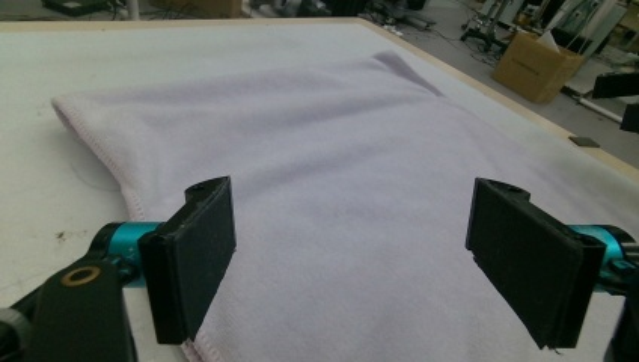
### Need to know how much deeper the surface at x=344, y=163 is than the surface at x=362, y=343.
A) 71 mm B) 103 mm
B

### How far does the camera sit from the surface at x=583, y=116?
A) 11771 mm B) 5409 mm C) 2486 mm
C

### Depth of the surface at x=178, y=80 from the viewer?
A) 150 mm B) 571 mm C) 293 mm D) 1115 mm
C

### For this image, determine the depth of the surface at x=86, y=104.
A) 100 mm B) 218 mm
B

### What's the camera depth reading for the surface at x=366, y=97?
A) 353 mm B) 501 mm
A

### Camera distance of the surface at x=58, y=217?
A) 262 mm B) 168 mm C) 633 mm D) 407 mm
B

### Using depth, how far is the surface at x=178, y=80 from the surface at x=366, y=97?
A) 43 mm B) 188 mm C) 71 mm D) 115 mm
B

### Estimate the real-world distance between the surface at x=344, y=163 and the surface at x=86, y=104.
A) 94 mm B) 185 mm C) 48 mm D) 365 mm
B

